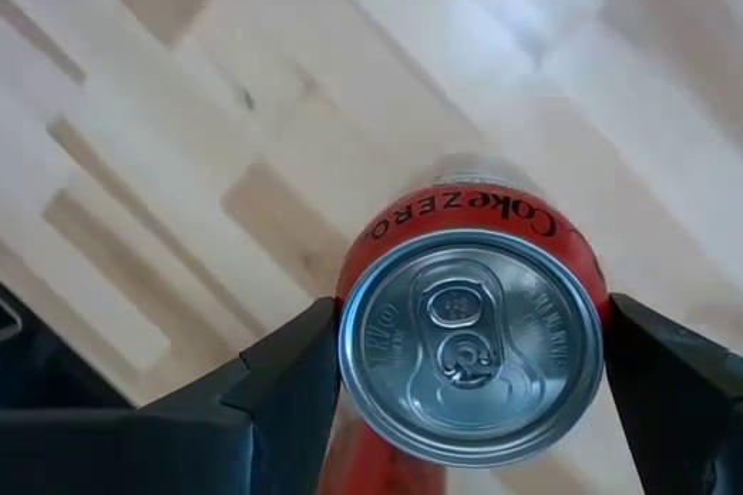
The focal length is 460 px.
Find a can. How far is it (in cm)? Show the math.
Position in the image: (474, 297)
Endpoints: (369, 223), (572, 425)
Apparent size = √((572 - 369)² + (425 - 223)²) = 286 px
Physical size ≈ 6.0 cm
Distance from the camera = focal length · physical size / apparent size = 460 · 6.0 / 286 = 9.7 cm
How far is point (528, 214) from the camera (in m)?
0.093
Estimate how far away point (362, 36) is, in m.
0.235
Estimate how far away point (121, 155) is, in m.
0.259
